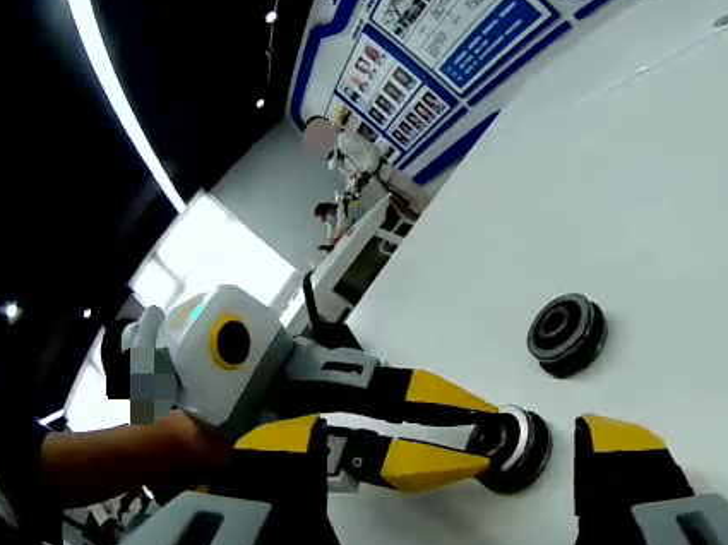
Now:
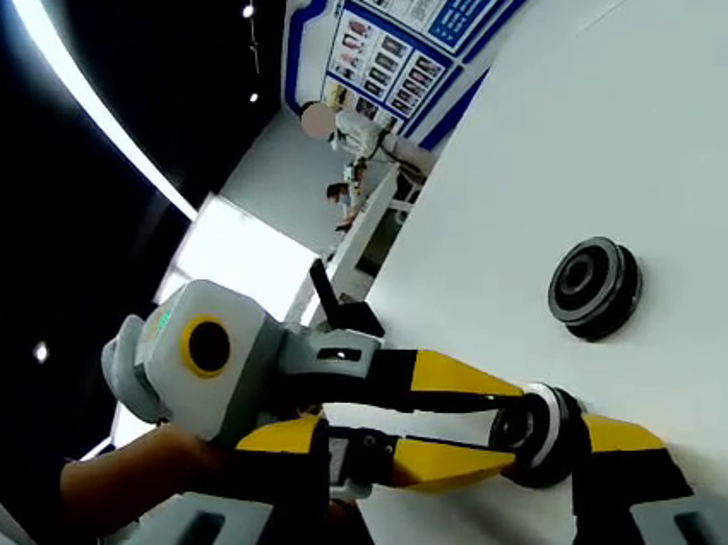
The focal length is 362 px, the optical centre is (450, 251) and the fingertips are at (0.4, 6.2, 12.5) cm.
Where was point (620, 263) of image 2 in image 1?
[590, 316]
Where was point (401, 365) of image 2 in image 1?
[398, 381]
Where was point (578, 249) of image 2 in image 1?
[556, 301]
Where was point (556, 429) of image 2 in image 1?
[524, 444]
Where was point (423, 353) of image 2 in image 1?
[418, 372]
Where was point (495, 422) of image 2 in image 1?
[472, 435]
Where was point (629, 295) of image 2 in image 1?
[594, 343]
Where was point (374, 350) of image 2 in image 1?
[374, 366]
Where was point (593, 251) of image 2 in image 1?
[569, 304]
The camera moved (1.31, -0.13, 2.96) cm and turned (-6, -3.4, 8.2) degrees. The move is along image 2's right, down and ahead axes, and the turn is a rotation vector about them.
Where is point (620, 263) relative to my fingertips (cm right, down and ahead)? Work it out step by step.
In image 1: (590, 316)
Lens distortion: small
With the camera's turn undone = (590, 316) rotated by (6, 3.4, -8.2) degrees = (619, 256)
Parallax in y = 256 - 263 = -7 px, too small to triangulate
Depth: about 13.2 cm
Right of the camera: about 6.7 cm
Down from the camera: about 0.5 cm
From the fingertips = (right, down, depth) - fingertips = (6.7, 0.5, 13.2) - (0.4, 6.2, 12.5) = (6.3, -5.7, 0.7) cm
Between the fingers? no
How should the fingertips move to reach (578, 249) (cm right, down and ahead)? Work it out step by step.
In image 1: (556, 301)
Lens distortion: small
With the camera's turn undone = (556, 301) rotated by (6, 3.4, -8.2) degrees = (582, 246)
Parallax in x = 582 - 578 = 4 px, too small to triangulate
Depth: about 15.8 cm
Right of the camera: about 5.8 cm
Down from the camera: about -0.1 cm
From the fingertips = (right, down, depth) - fingertips = (5.8, -0.1, 15.8) - (0.4, 6.2, 12.5) = (5.4, -6.3, 3.3) cm
Between the fingers? no
